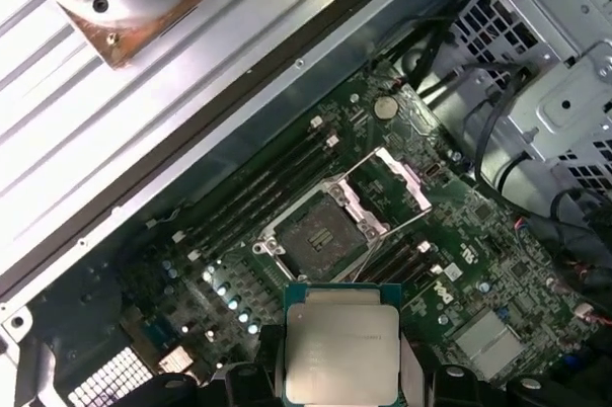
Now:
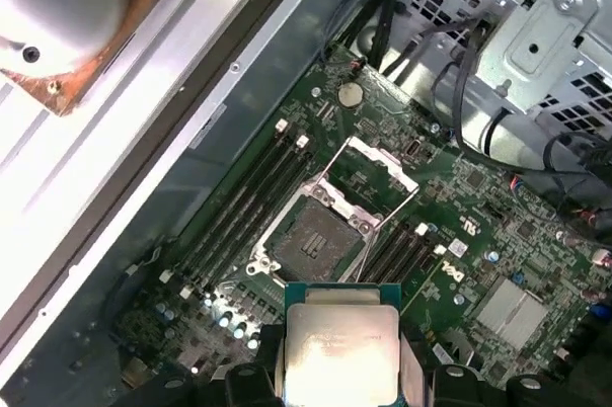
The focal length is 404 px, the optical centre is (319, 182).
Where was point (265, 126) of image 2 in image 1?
[301, 118]
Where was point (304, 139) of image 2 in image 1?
[334, 139]
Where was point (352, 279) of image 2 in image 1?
[348, 279]
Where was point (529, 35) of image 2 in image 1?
[565, 92]
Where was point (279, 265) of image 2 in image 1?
[284, 250]
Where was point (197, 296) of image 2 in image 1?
[202, 261]
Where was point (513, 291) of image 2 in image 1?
[495, 323]
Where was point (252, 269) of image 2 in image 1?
[258, 249]
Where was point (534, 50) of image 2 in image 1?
[566, 106]
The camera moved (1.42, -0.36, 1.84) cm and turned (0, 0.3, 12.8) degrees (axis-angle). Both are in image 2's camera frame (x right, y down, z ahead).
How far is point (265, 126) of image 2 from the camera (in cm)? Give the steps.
Match in image 1: (301, 118)
Lens distortion: small
With the camera's turn undone = (301, 118) rotated by (0, -0.3, -12.8) degrees = (285, 124)
Disparity in x = 285 - 265 = 20 px
Pixels from centre = 285 - 319 = -34 px
Depth = (focal length * move right - pixels from centre * move ahead) / disparity = (404 * 1.42 - (-34) * 1.84) / 20 = (573.68 - (-62.56)) / 20 = 636.24 / 20 = 31.8 cm
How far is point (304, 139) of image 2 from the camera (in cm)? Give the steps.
Match in image 1: (334, 139)
Lens distortion: small
With the camera's turn undone = (334, 139) rotated by (0, -0.3, -12.8) degrees = (322, 137)
Disparity in x = 322 - 304 = 18 px
Pixels from centre = 322 - 319 = 3 px
Depth = (focal length * move right - pixels from centre * move ahead) / disparity = (404 * 1.42 - 3 * 1.84) / 18 = (573.68 - 5.52) / 18 = 568.16 / 18 = 31.6 cm
